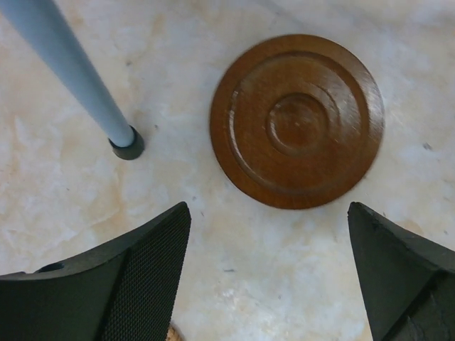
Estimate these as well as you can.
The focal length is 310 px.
would 20 cm of forward travel leave the gripper short of the dark coaster near (296, 123)
no
Which direction, left or right, aligns the end effector with the dark coaster near (296, 123)?
right
